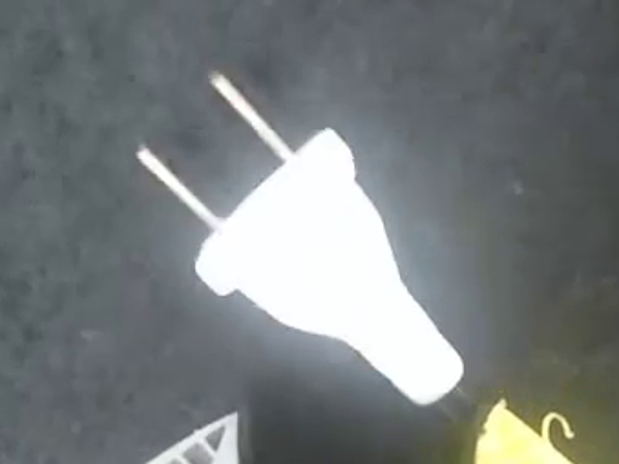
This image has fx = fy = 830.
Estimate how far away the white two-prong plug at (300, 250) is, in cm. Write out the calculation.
Actual span ≈ 2.6 cm
Endpoints: (218, 295), (377, 210)
Span in pixels = √((377 − 218)² + (295 − 210)²) = 180 px
Distance = focal length × actual span ÷ span in pixels = 830 × 2.6 ÷ 180 = 12.0 cm
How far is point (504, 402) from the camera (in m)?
0.129
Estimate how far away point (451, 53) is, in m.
0.110
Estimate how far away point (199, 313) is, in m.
0.123
